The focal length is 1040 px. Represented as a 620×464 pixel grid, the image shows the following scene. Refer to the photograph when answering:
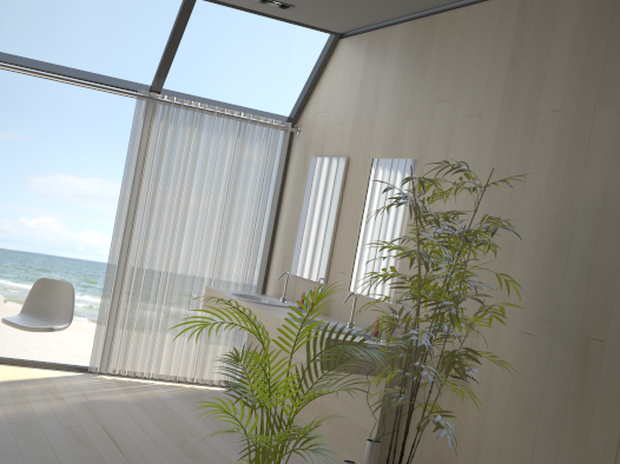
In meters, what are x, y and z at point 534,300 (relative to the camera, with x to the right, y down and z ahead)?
(1.03, 0.32, 4.75)

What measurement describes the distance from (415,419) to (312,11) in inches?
113

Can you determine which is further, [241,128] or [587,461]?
[241,128]

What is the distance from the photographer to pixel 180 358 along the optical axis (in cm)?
785

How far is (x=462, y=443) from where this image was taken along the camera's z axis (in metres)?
5.12

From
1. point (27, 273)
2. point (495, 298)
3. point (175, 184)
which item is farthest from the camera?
point (27, 273)

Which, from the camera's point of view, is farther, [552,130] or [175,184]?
[175,184]

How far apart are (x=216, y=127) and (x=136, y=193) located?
2.55ft

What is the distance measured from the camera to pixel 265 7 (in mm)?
7126

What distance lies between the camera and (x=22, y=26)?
56.6 feet

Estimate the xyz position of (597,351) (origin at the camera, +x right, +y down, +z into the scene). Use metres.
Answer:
(1.19, 0.50, 4.27)

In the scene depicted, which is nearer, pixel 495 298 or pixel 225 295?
pixel 495 298

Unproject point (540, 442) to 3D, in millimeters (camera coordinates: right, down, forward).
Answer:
(1012, 924, 4524)

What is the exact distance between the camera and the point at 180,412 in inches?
269

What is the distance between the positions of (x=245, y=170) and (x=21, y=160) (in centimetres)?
1034

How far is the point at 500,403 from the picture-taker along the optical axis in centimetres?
487

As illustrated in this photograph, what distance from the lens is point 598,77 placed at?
458 cm

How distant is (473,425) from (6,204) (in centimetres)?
1364

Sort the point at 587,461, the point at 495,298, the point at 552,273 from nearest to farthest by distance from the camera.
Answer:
the point at 587,461 < the point at 552,273 < the point at 495,298

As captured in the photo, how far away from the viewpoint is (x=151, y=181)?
7.72 meters

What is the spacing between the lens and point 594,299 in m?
4.34

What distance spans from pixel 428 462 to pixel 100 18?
1370 centimetres

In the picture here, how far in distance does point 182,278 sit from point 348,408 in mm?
2203
